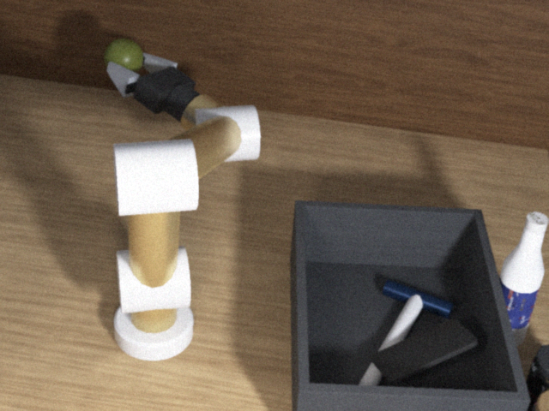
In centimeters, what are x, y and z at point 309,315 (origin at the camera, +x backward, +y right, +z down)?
(-156.8, 5.4, 17.2)

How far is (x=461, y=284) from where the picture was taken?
64.81 inches

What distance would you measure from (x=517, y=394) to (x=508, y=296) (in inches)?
8.33

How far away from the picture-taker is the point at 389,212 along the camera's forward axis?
1.604 meters

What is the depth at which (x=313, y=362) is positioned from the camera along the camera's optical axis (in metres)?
1.490

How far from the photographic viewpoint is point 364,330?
154.9cm

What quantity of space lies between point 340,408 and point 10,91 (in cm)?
107.0

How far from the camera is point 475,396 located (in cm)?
130.1

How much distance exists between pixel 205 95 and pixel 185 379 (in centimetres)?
48.5

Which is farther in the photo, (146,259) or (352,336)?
(352,336)

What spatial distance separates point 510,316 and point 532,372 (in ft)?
0.383

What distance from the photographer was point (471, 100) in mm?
1939

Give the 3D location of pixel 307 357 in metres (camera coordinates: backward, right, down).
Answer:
(-1.338, 0.044, 0.202)

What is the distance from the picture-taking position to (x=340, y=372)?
1.477 meters

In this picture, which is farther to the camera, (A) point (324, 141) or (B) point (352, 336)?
(A) point (324, 141)

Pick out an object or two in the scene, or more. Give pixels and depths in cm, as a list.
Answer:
- hammer (406, 318): 153.9 cm

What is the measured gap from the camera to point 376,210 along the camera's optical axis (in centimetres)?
160.1

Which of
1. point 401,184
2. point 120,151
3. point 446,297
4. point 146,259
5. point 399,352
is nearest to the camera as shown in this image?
point 120,151
